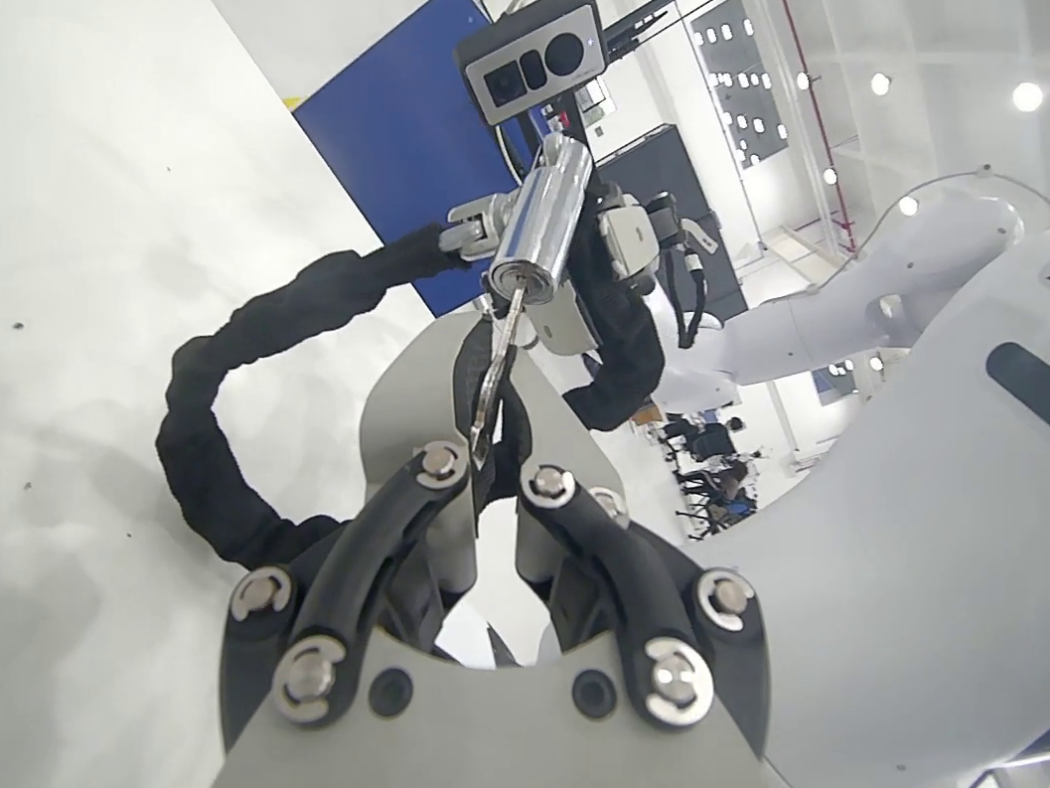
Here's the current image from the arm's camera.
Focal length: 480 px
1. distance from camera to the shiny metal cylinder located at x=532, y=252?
Maybe 125 mm.
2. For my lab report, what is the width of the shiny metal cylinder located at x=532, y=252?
About 18 mm across.
